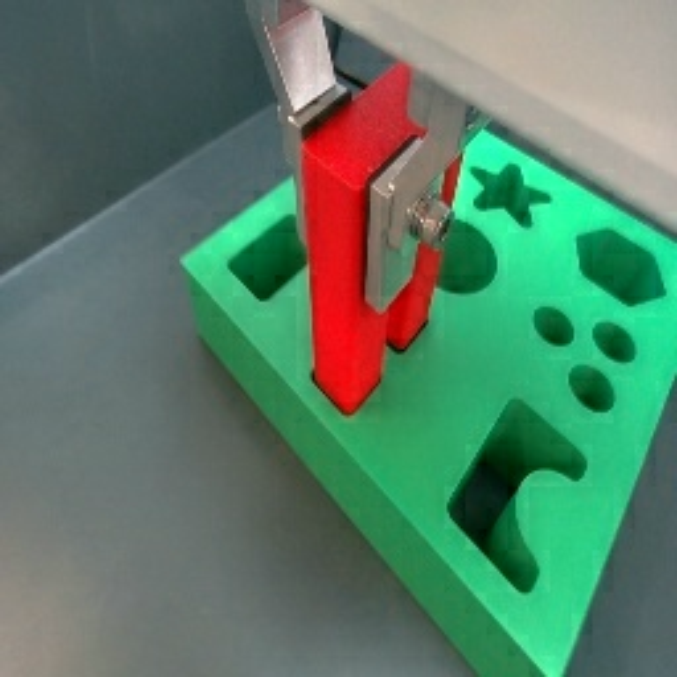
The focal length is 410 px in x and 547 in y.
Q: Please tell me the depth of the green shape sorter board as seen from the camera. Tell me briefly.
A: Approximately 22.8 centimeters.
